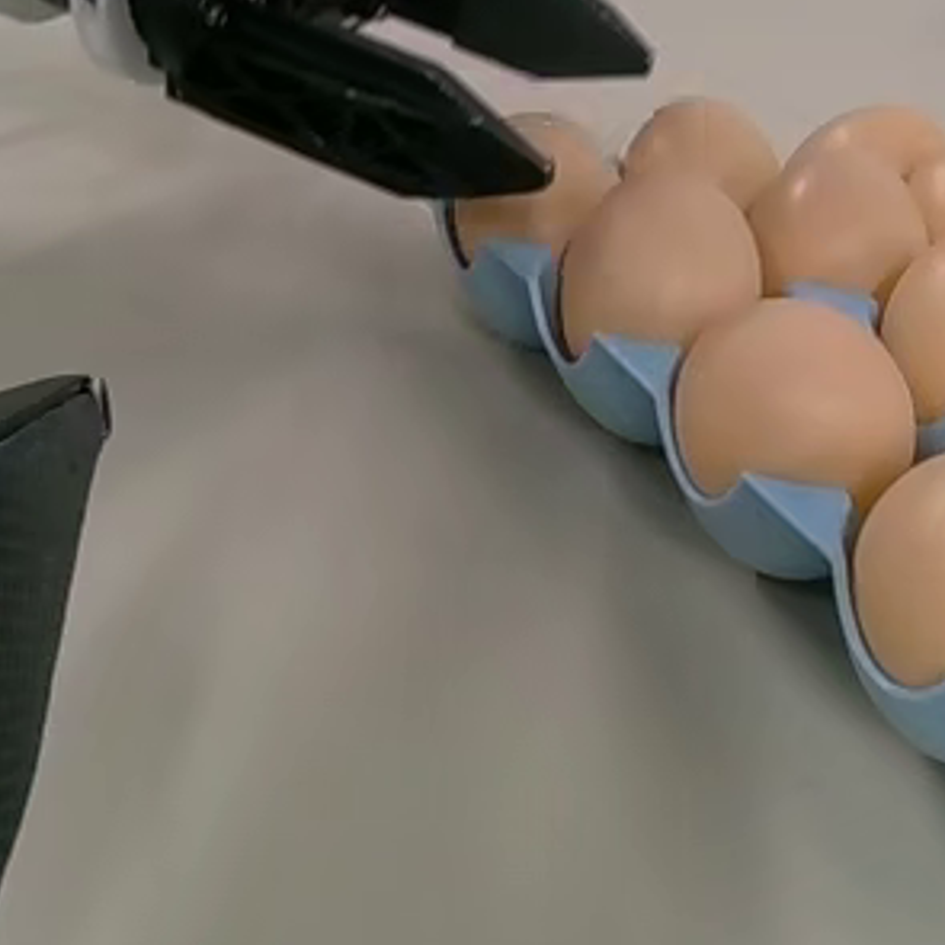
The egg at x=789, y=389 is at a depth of 22.7 centimetres.
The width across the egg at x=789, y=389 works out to 4.3 centimetres.
